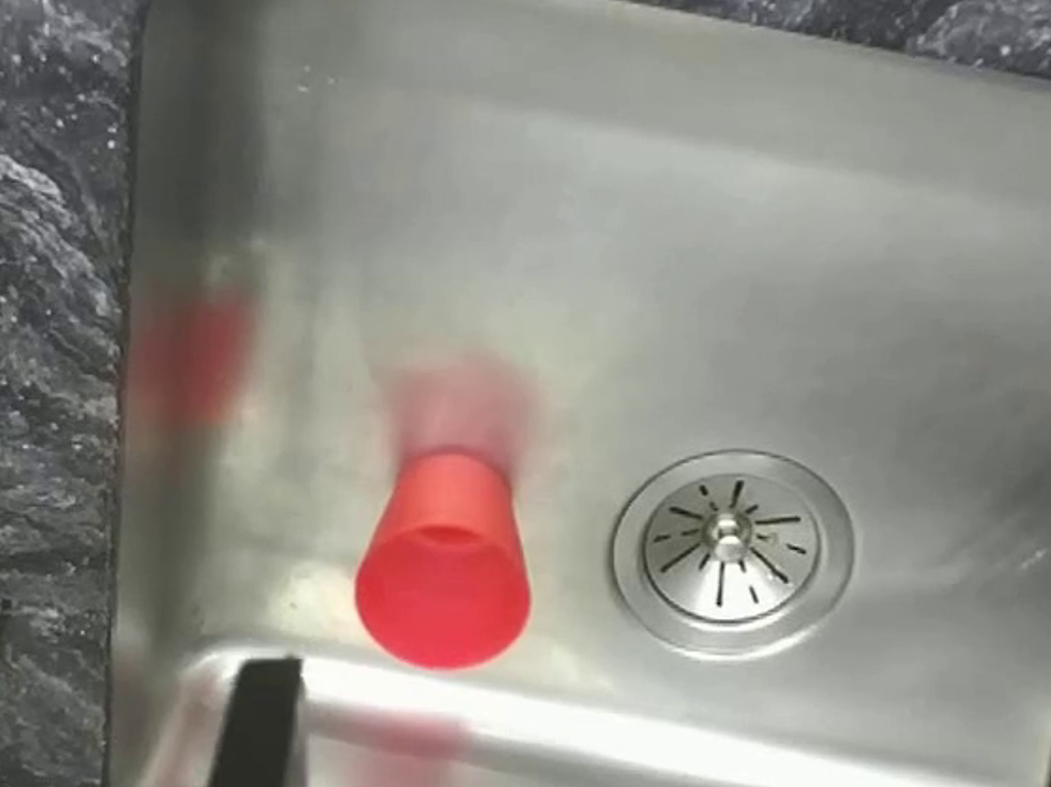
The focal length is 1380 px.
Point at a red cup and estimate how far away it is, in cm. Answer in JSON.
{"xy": [445, 597], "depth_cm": 60.1}
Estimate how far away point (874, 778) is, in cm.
71.5
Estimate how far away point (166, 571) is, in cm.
64.9
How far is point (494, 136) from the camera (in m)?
0.571
